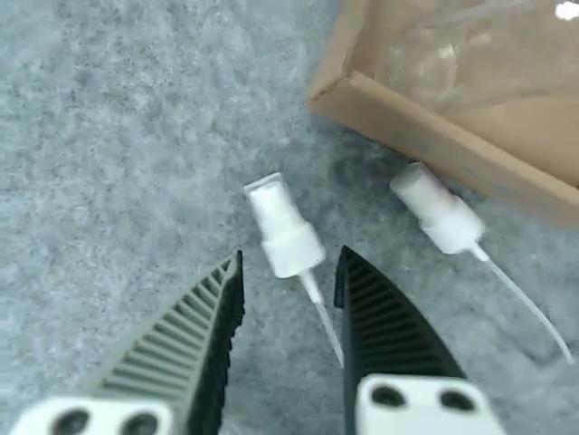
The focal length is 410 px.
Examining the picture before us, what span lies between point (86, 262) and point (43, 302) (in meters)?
0.026

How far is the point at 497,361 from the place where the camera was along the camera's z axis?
20.6cm

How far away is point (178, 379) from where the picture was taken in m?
0.085

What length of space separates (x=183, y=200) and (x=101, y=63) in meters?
0.065

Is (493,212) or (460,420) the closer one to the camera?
(460,420)

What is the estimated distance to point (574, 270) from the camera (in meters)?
0.203

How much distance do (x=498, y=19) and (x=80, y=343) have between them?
0.236 meters

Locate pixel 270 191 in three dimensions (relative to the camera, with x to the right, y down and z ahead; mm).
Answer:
(-7, -13, 160)

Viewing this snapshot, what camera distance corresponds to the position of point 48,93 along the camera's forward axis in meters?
0.170

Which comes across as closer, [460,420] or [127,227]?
[460,420]

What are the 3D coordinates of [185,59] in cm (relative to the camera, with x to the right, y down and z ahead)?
(-4.3, -7.0, 17.5)

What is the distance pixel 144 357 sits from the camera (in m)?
0.090

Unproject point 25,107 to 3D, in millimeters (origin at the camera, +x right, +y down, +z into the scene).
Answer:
(-108, -48, 170)

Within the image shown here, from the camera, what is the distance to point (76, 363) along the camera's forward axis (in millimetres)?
186

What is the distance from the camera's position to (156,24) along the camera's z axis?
0.562 feet

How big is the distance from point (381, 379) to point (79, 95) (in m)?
0.163

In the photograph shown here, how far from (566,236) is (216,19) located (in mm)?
192

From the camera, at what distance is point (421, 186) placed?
0.170 meters

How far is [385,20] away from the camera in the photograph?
174 millimetres

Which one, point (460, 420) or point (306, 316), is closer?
point (460, 420)

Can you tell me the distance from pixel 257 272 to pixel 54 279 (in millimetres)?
89
